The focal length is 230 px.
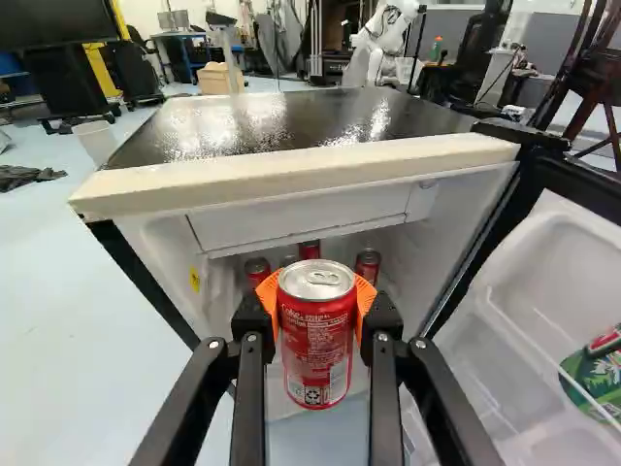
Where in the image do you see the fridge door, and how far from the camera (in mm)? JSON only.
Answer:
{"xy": [548, 261], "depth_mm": 262}

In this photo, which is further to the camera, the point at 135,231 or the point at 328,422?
the point at 328,422

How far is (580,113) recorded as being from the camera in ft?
4.11

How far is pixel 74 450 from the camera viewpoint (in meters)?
0.60

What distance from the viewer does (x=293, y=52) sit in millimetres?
5570

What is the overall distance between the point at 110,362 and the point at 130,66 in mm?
4449

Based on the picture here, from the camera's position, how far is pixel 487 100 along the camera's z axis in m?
1.44

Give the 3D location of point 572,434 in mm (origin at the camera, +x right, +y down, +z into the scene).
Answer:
(270, 204, 232)

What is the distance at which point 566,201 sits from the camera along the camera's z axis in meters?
0.23

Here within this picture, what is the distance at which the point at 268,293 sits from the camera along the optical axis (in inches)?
6.15

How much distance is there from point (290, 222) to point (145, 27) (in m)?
6.82

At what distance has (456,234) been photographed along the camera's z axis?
0.37 m

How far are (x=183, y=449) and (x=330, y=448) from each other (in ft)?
2.46

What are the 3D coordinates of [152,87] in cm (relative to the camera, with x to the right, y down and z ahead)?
(-267.5, -248.5, 362.1)

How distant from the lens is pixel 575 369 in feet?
0.76

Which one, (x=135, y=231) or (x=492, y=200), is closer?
(x=135, y=231)

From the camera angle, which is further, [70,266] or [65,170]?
[65,170]

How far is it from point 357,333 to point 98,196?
219 millimetres
